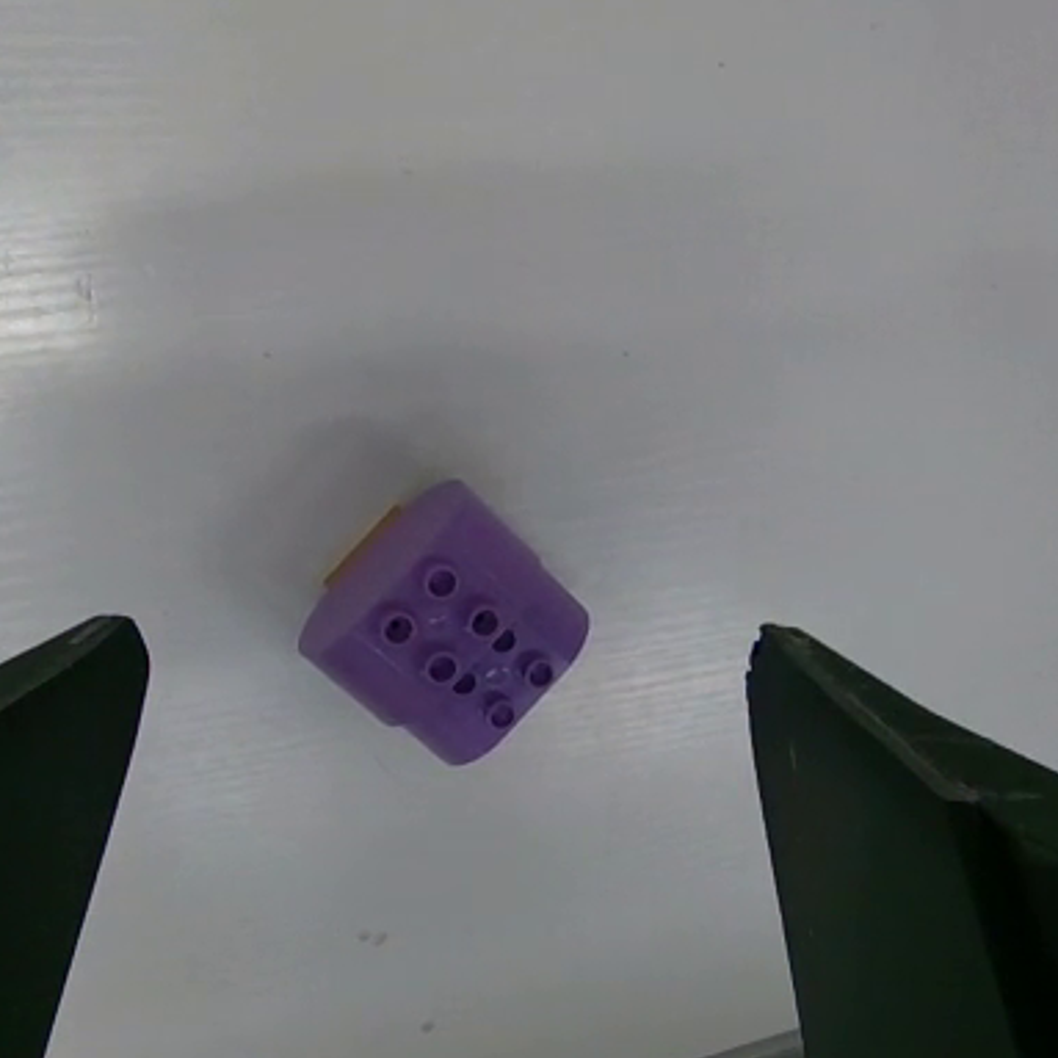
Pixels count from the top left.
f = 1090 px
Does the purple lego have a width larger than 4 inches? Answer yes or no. no
